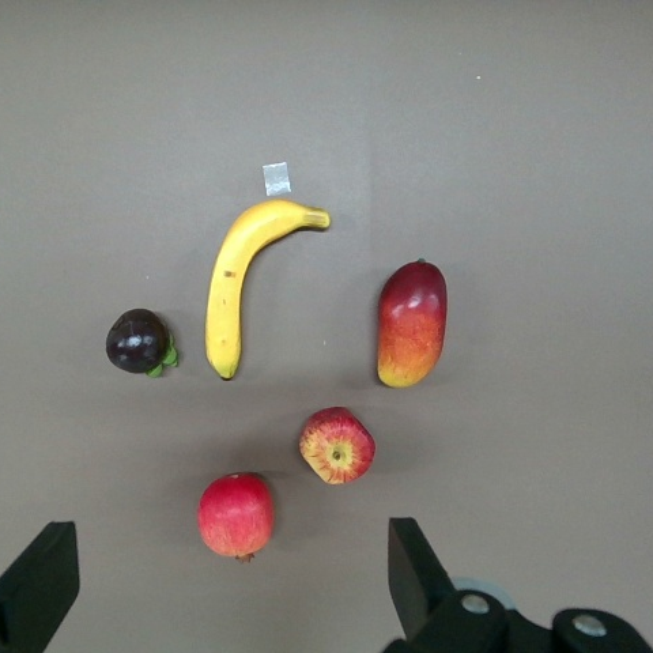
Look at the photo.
Relative to where the gripper currently aims, the banana @ 270,221 lies 1.0 cm to the right and 13.6 cm up.
With the gripper as reference, the pomegranate @ 236,506 sits to the left.
In the pointing direction, the distance still to close between the jaws and the banana @ 270,221 is 33.8 cm.
